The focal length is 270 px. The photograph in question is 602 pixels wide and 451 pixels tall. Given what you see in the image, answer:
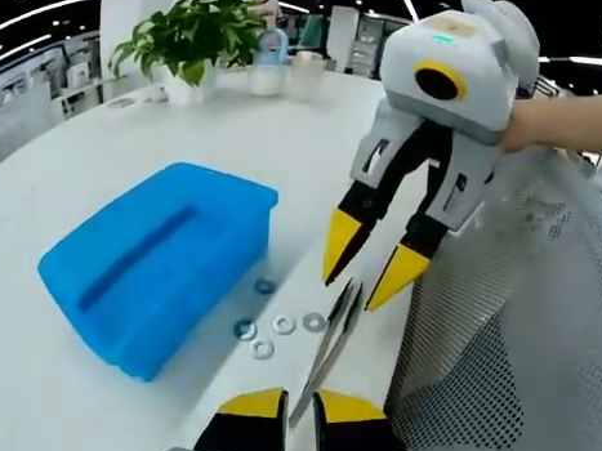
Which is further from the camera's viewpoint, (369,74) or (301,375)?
(369,74)

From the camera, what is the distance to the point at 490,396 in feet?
0.427

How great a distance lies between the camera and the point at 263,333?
0.568ft

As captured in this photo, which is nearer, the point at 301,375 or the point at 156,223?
the point at 301,375

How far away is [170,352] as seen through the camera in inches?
5.73

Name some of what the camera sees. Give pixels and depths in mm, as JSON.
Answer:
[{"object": "washers", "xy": [282, 326], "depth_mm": 179}, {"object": "blue container", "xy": [154, 251], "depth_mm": 218}, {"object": "tweezers", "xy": [328, 349], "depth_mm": 167}]

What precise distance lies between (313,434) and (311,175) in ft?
0.962

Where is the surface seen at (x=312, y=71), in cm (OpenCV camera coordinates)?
(2.7, -38.7, 60.5)

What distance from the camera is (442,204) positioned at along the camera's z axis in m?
0.143

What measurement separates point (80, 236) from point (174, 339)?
11.5 cm

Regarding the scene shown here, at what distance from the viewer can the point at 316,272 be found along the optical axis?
22.1cm

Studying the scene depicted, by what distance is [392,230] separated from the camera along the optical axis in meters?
0.276

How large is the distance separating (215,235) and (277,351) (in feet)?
0.410

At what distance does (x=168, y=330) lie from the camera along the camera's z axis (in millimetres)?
137

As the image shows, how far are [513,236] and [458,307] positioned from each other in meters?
0.088

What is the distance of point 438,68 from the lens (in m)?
0.099

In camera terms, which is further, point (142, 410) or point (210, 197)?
point (210, 197)

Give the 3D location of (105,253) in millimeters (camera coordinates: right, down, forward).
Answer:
(-166, 18, 188)
